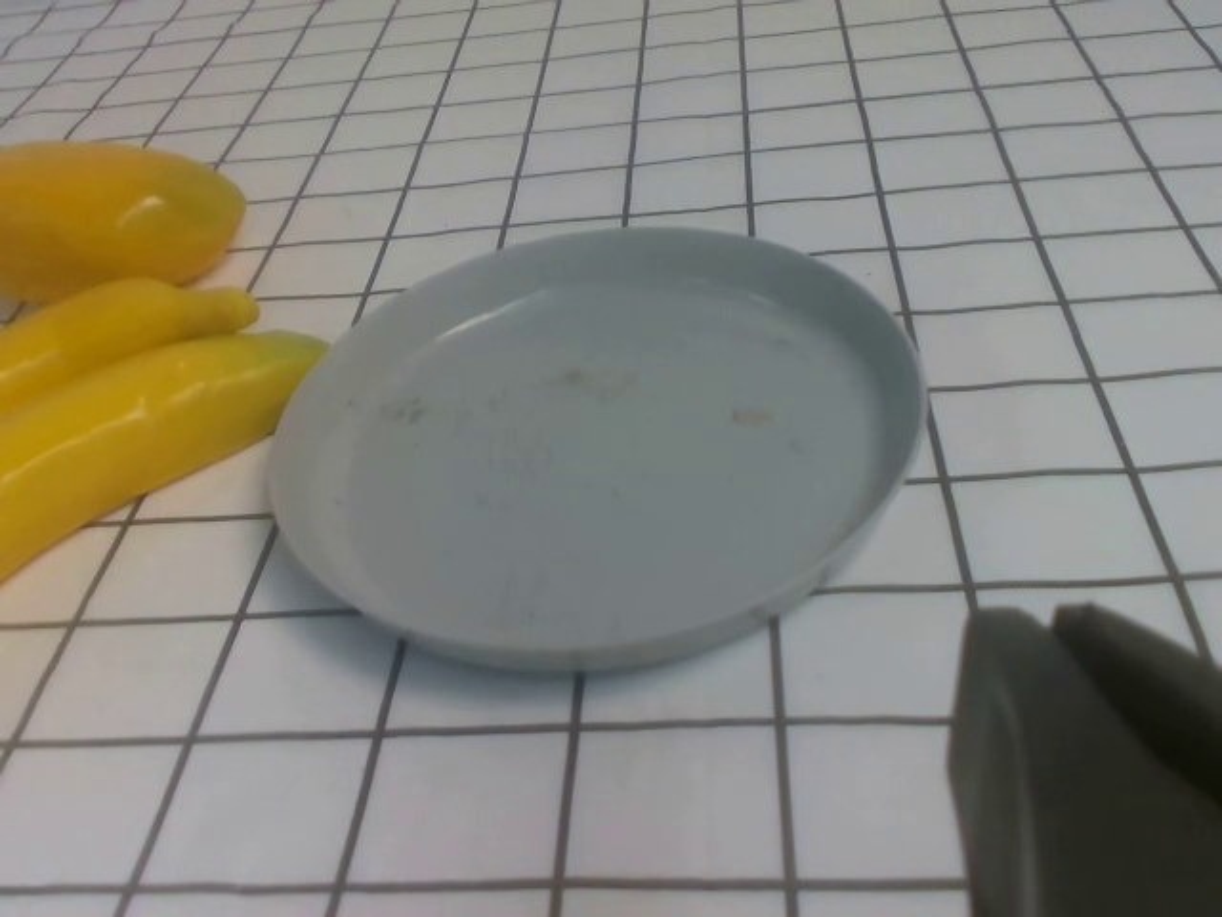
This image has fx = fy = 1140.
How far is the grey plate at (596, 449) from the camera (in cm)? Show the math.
True span ~ 18.2 cm
Opposite edges: (271, 470), (921, 429)
Apparent span = sqrt((921 - 271)**2 + (470 - 429)**2) = 651 px
Distance = focal length * true span / apparent span = 1140 * 18.2 / 651 = 31.9 cm
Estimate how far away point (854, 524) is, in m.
0.302
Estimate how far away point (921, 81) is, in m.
0.487
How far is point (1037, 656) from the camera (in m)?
0.103
